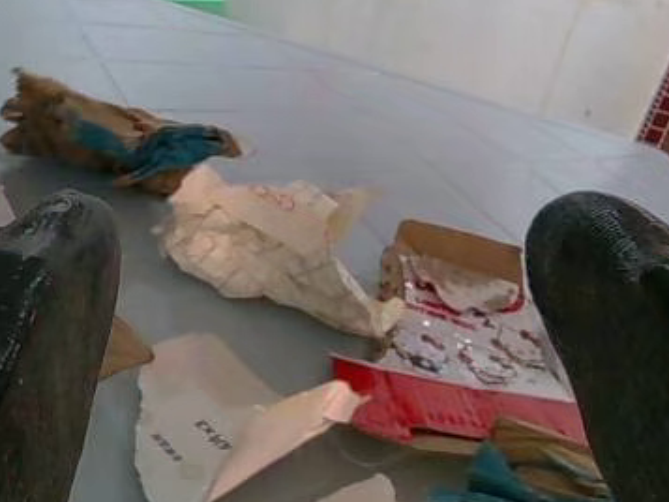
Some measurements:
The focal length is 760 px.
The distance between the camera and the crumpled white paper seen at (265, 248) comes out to 323 mm.
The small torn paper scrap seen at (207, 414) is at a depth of 258 mm.
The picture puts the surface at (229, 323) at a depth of 318 mm.
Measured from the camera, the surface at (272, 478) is 240 mm away.
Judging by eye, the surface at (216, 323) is 315 mm from the camera.
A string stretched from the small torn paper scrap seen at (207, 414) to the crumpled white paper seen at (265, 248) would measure 87 mm.
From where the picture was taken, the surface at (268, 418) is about 257 mm away.
